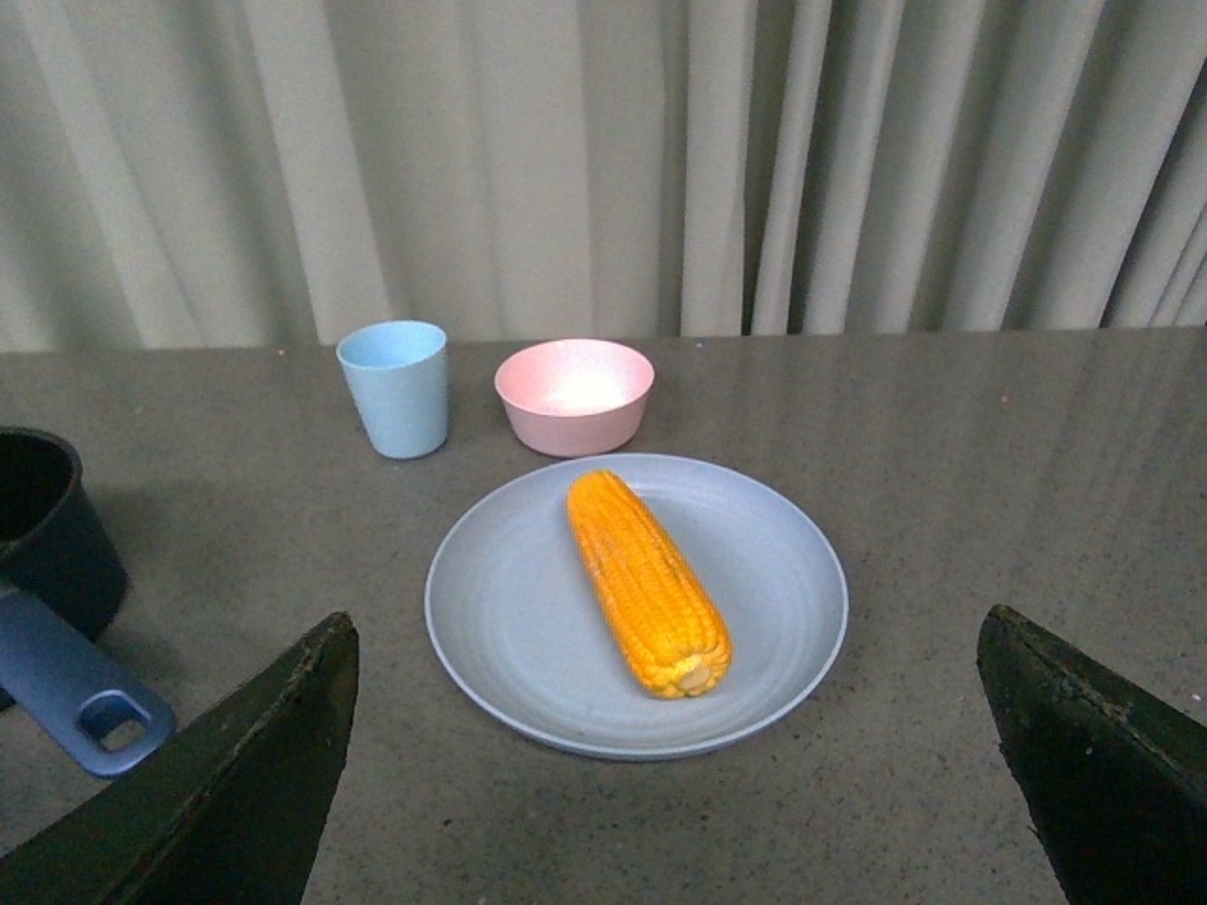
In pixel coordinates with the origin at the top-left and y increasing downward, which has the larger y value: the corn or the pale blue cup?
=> The corn
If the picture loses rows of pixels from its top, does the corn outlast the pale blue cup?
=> Yes
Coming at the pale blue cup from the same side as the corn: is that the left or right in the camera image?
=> Right
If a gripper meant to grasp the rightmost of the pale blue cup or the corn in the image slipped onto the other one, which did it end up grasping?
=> The pale blue cup
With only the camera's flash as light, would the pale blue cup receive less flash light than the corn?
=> Yes
